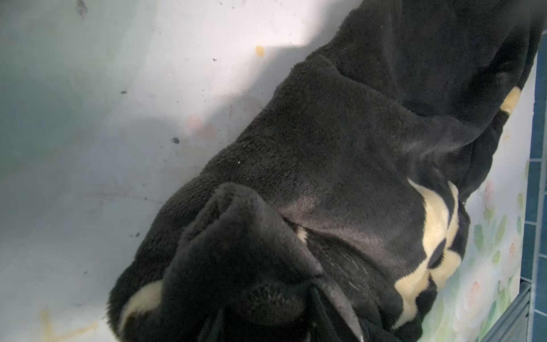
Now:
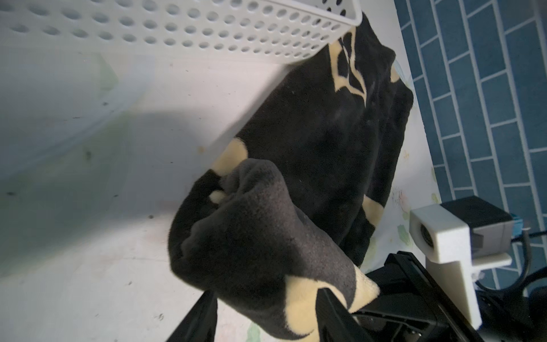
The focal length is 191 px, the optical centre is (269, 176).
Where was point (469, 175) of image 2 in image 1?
out of view
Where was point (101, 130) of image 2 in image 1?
out of view
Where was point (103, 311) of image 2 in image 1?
[96, 266]
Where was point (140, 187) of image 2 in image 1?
[161, 90]
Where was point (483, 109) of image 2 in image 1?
out of view
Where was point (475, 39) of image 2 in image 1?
out of view
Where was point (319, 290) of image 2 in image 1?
moved
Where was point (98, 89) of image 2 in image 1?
out of view
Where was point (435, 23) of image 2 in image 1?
out of view
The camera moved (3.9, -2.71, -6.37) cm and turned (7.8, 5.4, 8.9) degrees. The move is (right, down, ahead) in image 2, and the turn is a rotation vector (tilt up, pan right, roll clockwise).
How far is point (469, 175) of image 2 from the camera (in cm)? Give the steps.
Same point in image 1: out of view, so can't triangulate
Depth: about 46.4 cm
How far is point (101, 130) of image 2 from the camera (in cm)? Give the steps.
Same point in image 1: out of view, so can't triangulate
Depth: about 15.1 cm
